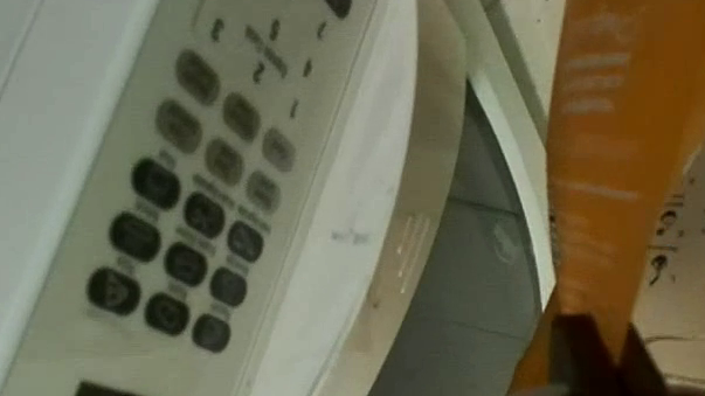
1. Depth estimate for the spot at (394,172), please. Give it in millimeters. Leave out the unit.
232
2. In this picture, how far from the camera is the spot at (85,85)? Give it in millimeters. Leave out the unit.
168
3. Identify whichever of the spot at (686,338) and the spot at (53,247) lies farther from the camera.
spot at (686,338)
